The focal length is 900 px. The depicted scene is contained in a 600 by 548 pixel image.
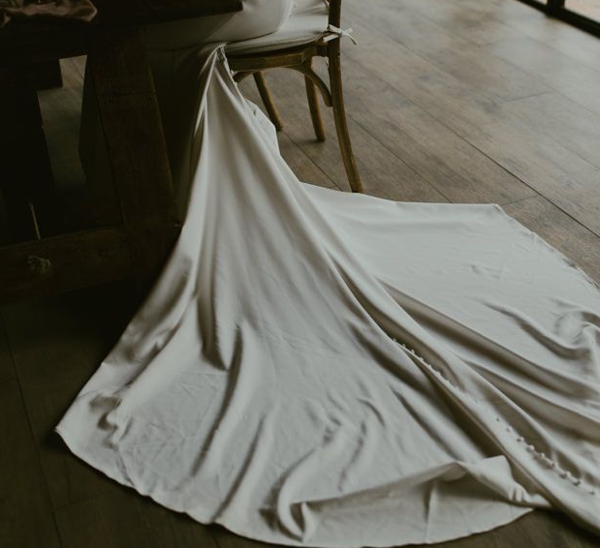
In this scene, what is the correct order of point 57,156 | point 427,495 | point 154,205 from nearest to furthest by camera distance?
point 427,495
point 154,205
point 57,156

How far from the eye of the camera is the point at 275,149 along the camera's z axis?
6.58ft

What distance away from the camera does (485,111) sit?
293 centimetres

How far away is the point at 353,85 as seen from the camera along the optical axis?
315cm

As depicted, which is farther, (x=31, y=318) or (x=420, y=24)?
(x=420, y=24)

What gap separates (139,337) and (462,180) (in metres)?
1.11

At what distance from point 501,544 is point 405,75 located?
83.5 inches

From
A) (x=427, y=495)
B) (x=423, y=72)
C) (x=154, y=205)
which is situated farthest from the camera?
(x=423, y=72)

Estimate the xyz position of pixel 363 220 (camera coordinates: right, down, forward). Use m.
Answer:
(0.16, -0.13, 2.21)

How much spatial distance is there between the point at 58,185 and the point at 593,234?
1.47m

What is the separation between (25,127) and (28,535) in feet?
3.32

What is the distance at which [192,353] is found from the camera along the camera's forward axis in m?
1.83

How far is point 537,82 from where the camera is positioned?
311 cm

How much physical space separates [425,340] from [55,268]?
2.51 feet

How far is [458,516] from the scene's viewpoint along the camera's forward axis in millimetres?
1476

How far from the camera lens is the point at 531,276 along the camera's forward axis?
81.2 inches

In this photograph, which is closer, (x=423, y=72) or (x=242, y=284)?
(x=242, y=284)

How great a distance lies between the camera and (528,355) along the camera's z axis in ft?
5.90

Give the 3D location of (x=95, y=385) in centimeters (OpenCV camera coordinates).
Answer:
(-40, 22, 178)

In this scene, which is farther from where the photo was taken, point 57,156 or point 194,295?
point 57,156

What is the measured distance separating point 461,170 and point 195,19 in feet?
3.11

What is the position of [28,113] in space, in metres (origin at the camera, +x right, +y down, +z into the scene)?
(-0.64, -0.38, 2.12)

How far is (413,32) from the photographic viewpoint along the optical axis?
359 centimetres
